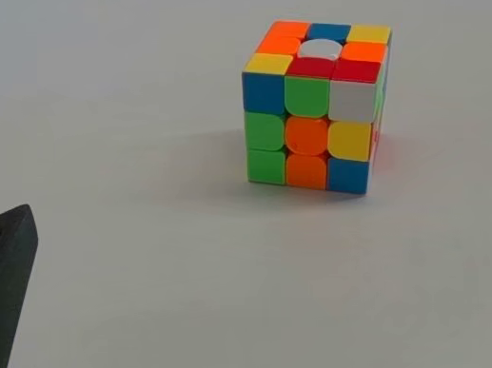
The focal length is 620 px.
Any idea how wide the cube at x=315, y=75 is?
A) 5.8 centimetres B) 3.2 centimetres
A)
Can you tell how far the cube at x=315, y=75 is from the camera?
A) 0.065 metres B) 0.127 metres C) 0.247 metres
C)
